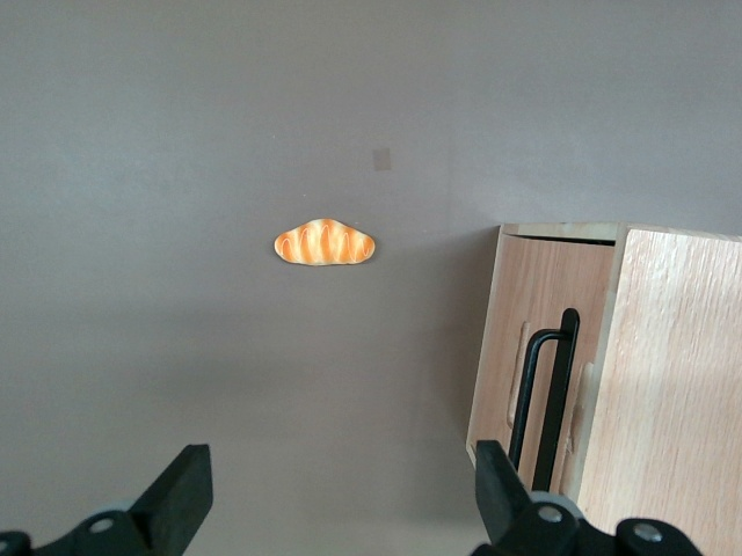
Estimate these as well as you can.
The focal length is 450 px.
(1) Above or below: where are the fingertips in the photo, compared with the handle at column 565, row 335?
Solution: below
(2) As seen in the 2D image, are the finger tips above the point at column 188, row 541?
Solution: yes
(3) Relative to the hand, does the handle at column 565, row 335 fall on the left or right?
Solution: right
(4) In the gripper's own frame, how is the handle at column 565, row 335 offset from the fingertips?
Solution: 0.176 m right, 0.027 m down, 0.216 m forward
